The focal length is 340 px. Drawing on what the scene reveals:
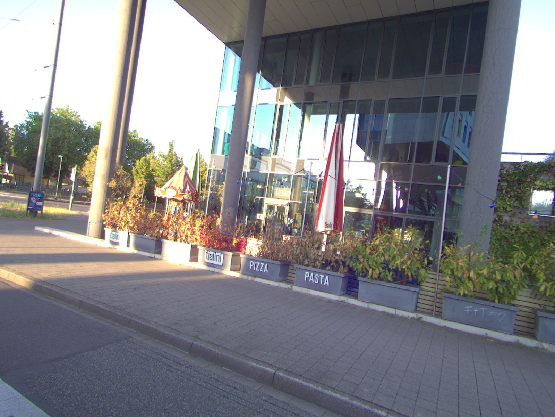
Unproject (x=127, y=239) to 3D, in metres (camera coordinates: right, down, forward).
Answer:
(-4.19, 0.83, 9.38)

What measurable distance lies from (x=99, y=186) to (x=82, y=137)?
69700mm

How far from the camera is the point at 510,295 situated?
5470mm

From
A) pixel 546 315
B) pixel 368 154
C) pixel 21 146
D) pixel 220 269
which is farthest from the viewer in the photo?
pixel 21 146

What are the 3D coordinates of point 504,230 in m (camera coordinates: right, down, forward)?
(10.97, 1.02, 17.04)

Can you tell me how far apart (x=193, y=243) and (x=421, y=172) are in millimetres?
9910

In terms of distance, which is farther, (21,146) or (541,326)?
(21,146)

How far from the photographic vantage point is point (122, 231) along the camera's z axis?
10099 millimetres

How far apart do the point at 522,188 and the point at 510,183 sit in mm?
546

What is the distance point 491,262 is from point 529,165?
47.0 ft

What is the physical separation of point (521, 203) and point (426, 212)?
6387 millimetres

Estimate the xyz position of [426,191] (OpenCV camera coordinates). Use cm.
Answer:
(607, -64, 1425)

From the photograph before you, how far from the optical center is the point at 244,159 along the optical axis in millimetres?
12033

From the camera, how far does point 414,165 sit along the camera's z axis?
14349mm

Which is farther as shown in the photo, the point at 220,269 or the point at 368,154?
the point at 368,154

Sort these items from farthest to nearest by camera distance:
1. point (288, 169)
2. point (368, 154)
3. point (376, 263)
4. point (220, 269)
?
point (288, 169) → point (368, 154) → point (220, 269) → point (376, 263)

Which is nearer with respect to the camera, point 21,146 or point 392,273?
point 392,273

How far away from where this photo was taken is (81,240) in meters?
10.3

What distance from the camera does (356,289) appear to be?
7.43m

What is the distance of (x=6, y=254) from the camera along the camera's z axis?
22.5 feet

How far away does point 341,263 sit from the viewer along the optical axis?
21.5ft

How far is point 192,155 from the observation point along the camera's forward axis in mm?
15415

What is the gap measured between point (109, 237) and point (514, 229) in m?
17.8
